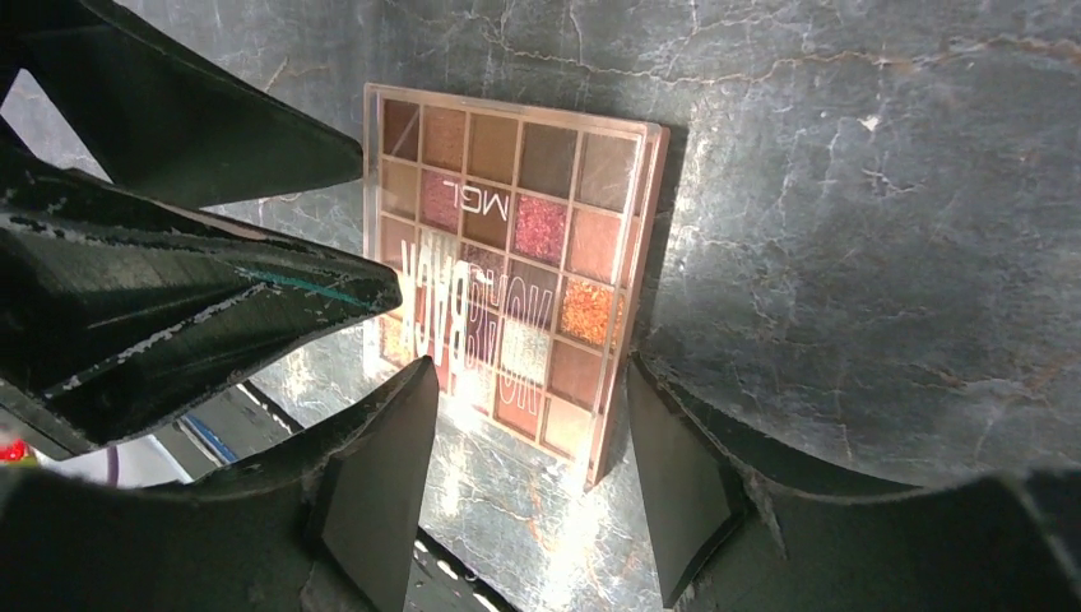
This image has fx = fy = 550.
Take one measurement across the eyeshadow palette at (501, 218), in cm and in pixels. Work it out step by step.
True size ≈ 10.0 cm
Opposite edges: (474, 413), (518, 105)
Apparent size = sqrt((518 - 474)^2 + (413 - 105)^2) = 311 px
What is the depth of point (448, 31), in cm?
16.4
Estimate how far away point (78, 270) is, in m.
0.113
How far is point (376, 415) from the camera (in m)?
0.101
